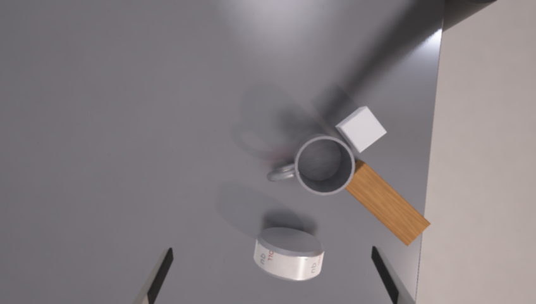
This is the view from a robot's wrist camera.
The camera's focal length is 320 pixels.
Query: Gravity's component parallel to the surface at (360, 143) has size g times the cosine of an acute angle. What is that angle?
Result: Approximately 90 deg
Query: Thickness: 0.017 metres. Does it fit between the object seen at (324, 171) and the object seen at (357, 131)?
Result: Nope
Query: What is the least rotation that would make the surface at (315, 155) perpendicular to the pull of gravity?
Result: Approximately 0 deg
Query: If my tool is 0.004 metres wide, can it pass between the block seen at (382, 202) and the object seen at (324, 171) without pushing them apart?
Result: Yep
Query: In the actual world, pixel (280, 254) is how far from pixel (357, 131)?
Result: Approximately 0.170 metres
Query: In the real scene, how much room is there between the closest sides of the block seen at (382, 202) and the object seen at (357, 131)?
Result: Approximately 0.015 metres
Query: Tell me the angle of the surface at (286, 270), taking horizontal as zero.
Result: Approximately 2 deg
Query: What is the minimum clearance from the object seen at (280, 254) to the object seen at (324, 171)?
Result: Approximately 0.069 metres
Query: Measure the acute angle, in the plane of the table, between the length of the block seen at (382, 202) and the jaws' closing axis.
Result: Approximately 43 deg
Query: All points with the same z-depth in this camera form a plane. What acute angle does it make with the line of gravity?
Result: Approximately 83 deg
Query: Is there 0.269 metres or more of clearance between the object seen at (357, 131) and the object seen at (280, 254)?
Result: Nope
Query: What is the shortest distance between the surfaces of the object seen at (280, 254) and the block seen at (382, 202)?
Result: Approximately 0.070 metres
